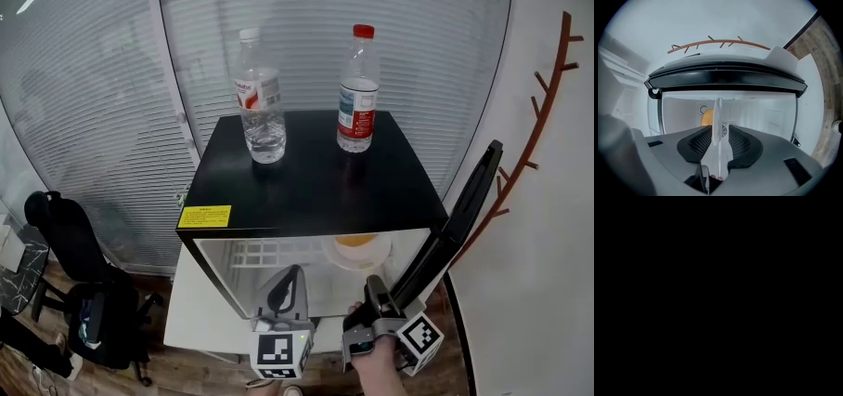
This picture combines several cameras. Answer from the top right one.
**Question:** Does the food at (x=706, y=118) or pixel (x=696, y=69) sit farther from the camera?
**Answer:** the food at (x=706, y=118)

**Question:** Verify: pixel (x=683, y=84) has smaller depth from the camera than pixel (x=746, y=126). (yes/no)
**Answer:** yes

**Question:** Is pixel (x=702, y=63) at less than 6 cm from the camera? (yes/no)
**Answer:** no

